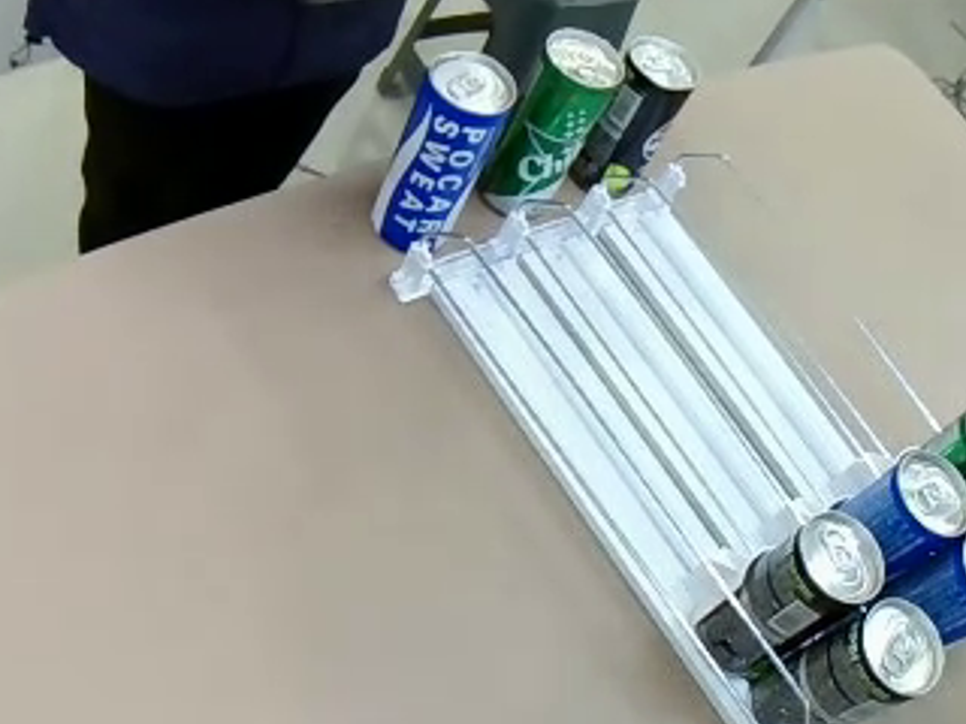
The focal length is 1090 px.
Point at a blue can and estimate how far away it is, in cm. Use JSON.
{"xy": [466, 95], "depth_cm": 57.8}
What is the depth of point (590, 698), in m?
0.599
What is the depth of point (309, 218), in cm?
65.5
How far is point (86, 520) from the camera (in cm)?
52.2
